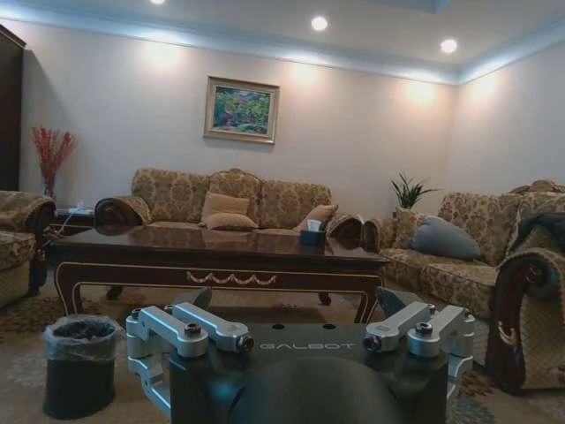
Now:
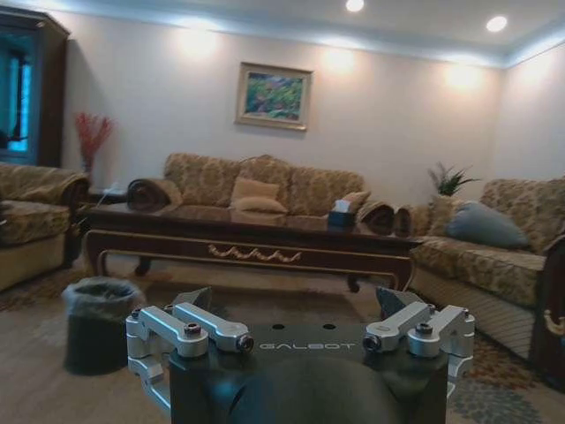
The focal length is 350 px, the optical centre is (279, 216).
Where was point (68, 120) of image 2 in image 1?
[26, 135]
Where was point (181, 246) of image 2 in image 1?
[158, 275]
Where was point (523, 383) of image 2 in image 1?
[481, 390]
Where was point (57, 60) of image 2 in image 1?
[13, 72]
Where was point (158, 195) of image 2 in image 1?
[127, 214]
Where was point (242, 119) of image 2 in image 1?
[210, 133]
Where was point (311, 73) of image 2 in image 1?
[277, 88]
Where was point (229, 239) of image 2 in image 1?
[206, 266]
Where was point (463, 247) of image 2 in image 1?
[426, 261]
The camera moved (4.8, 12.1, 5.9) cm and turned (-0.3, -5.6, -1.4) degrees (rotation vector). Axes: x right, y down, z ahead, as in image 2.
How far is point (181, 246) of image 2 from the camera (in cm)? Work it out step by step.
In image 1: (158, 275)
Lens distortion: small
Corrected for the turn = (158, 275) rotated by (0.3, 5.6, 1.4) degrees = (194, 269)
Shift in y = 269 − 246 = 23 px
Pixels from centre = 269 − 216 = 53 px
Depth = (focal length × move down − pixels from centre × move ahead) ÷ shift = (350 × 12.1 − 53 × 5.9) ÷ 23 = (4235 − 312.7) ÷ 23 = 3922.3 ÷ 23 = 170.5 cm
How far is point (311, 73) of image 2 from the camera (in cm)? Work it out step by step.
In image 1: (277, 88)
Lens distortion: small
Corrected for the turn = (277, 88) rotated by (0.3, 5.6, 1.4) degrees = (315, 86)
Shift in y = 86 − 73 = 13 px
Pixels from centre = 86 − 216 = -130 px
Depth = (focal length × move down − pixels from centre × move ahead) ÷ shift = (350 × 12.1 − (-130) × 5.9) ÷ 13 = (4235 − (-767)) ÷ 13 = 5002 ÷ 13 = 384.8 cm
